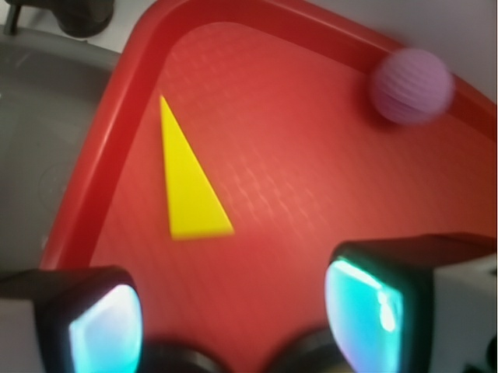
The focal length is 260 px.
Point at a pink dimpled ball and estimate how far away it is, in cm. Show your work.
Location: (412, 86)
Opposite edges: (369, 86), (454, 86)
Size in pixels = 454 - 369 = 85 px
Real size ≈ 4.3 cm
Distance = focal length * real size / size in pixels = 260 * 4.3 / 85 = 13.2 cm
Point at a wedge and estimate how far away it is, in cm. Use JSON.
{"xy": [187, 187], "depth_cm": 10.5}
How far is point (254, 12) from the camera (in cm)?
14.0
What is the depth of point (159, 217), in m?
0.132
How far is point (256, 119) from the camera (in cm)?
14.3
